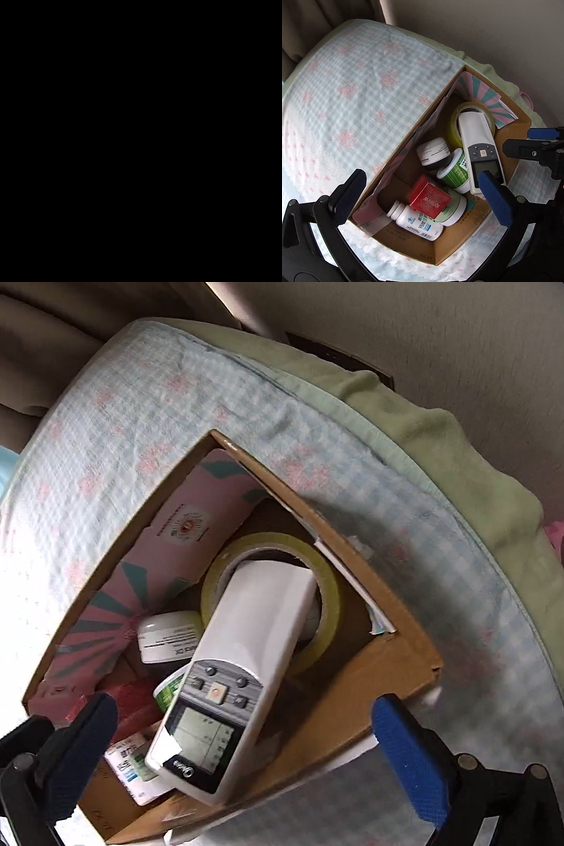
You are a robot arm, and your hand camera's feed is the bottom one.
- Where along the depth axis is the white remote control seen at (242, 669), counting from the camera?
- ~167 mm.
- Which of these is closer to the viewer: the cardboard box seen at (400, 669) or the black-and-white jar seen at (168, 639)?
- The cardboard box.
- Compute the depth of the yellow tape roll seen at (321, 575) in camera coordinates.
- ~177 mm.
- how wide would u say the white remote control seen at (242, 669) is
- ~54 mm.
